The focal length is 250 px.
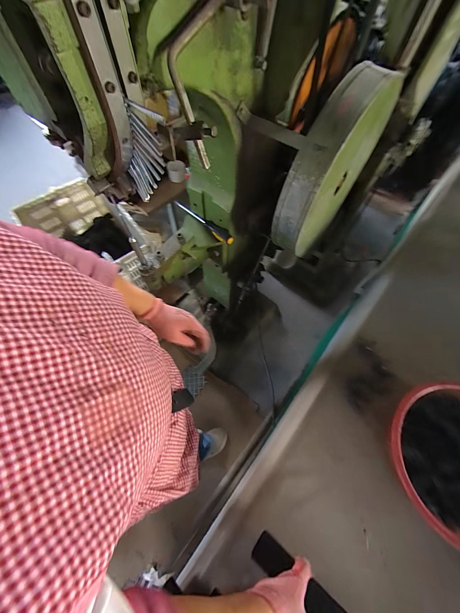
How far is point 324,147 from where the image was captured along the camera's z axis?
46.1 centimetres

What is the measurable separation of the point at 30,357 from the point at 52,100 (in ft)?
0.903

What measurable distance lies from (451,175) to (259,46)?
3.809ft

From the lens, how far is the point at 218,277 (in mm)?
1091

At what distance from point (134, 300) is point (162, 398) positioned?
231 mm

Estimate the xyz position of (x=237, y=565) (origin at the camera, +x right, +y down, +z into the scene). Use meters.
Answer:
(0.014, 0.500, 0.477)

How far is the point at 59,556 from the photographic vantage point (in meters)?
0.148

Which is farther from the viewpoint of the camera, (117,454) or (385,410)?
(385,410)

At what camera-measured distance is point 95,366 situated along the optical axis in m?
0.226

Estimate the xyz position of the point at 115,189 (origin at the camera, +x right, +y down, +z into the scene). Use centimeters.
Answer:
(-16.8, -17.2, 36.2)

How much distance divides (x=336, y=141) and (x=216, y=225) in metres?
0.386

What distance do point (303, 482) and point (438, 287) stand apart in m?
0.767

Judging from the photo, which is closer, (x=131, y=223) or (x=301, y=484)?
(x=301, y=484)

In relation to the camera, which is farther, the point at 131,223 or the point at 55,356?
the point at 131,223

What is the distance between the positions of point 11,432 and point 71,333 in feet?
0.288

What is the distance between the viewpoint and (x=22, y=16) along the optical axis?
0.663 ft

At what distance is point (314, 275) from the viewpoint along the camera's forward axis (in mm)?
1521

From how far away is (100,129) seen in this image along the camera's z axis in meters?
0.252

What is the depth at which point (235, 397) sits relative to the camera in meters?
1.311

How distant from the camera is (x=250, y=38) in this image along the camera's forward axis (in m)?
0.398

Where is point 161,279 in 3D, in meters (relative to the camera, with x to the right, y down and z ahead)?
(-0.196, -0.078, 0.709)

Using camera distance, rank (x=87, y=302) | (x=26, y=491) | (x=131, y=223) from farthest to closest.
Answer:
(x=131, y=223), (x=87, y=302), (x=26, y=491)

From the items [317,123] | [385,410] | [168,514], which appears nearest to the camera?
[317,123]
